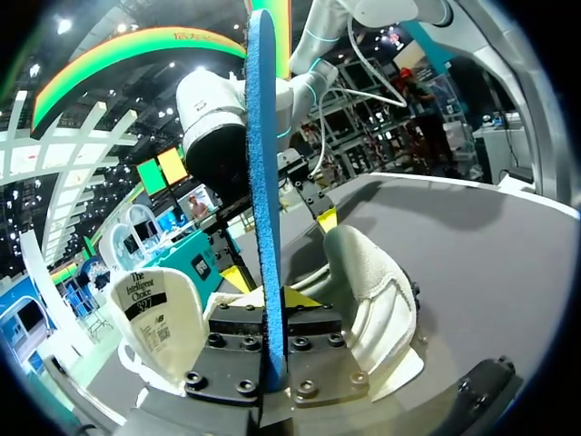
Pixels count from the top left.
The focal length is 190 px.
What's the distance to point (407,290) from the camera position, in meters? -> 0.086
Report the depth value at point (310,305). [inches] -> 3.5
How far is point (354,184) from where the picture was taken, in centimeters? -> 76.8
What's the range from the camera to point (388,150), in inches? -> 88.8
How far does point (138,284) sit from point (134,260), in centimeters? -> 599.8
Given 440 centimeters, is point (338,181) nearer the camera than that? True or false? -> true
